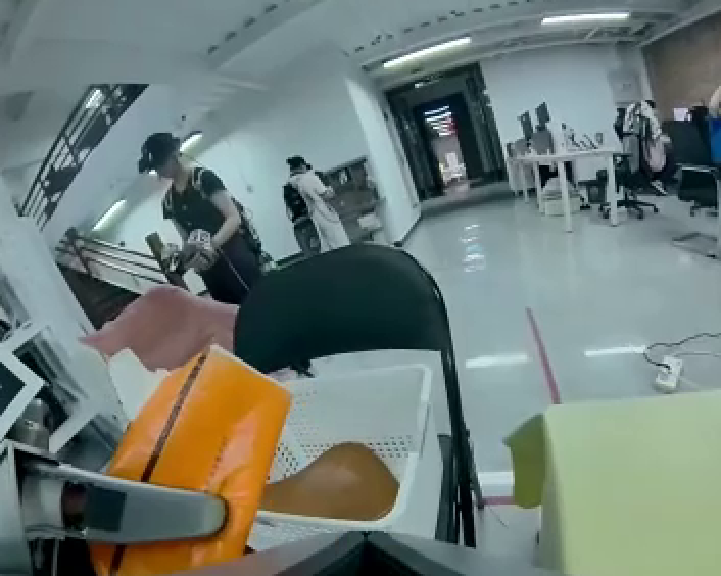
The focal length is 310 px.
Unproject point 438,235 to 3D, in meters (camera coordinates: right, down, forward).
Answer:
(1.038, -0.728, 4.241)

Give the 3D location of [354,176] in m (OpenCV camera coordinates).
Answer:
(-0.081, -1.443, 4.086)

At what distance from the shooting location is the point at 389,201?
166.83 inches

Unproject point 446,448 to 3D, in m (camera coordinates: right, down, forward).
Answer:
(0.164, 0.295, 0.512)

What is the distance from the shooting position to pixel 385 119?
5.14 metres

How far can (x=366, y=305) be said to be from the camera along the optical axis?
0.52 metres

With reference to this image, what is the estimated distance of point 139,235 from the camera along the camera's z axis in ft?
17.21

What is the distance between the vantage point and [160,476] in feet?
0.42

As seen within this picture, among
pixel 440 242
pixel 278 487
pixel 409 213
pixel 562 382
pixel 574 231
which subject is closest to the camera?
pixel 278 487

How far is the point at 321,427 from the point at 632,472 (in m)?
0.53

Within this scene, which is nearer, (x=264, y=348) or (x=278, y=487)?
(x=278, y=487)

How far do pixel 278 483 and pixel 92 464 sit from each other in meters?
1.83

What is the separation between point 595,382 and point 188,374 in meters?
1.34

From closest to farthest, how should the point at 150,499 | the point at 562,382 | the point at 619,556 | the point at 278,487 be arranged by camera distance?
the point at 150,499
the point at 619,556
the point at 278,487
the point at 562,382

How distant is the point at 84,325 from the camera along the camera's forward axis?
2861 mm

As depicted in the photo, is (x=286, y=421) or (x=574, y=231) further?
(x=574, y=231)

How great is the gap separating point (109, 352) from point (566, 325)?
6.563ft

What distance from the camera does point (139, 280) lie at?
183.71 inches

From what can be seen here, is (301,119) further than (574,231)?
Yes

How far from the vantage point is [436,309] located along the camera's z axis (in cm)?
46.9

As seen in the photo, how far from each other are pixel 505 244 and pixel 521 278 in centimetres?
99.6

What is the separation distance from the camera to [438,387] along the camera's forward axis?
4.390 feet

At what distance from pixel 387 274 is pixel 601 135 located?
3.34 m
